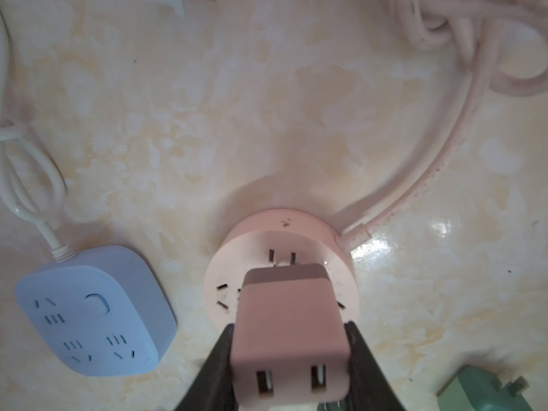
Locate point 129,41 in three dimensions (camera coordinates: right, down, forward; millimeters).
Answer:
(-82, -87, 137)

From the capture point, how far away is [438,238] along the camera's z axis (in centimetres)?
14.3

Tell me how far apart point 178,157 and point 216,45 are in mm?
67

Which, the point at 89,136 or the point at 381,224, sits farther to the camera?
the point at 89,136

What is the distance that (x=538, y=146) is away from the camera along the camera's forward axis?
117 mm

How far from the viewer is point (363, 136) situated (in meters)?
0.131

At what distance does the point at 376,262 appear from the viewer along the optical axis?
0.512 ft

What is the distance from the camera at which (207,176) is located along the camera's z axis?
15.7 centimetres

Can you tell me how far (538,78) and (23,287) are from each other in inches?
13.04

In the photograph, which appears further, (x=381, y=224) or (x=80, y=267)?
(x=80, y=267)

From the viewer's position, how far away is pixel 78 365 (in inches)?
7.85

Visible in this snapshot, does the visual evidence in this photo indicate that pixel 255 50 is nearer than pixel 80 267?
Yes

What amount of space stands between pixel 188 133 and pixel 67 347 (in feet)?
0.623

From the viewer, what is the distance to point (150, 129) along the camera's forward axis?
0.153m

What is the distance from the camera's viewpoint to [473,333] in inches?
6.37

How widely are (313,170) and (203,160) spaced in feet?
0.235

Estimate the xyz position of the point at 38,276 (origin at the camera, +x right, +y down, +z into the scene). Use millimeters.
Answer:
(-164, 47, 171)
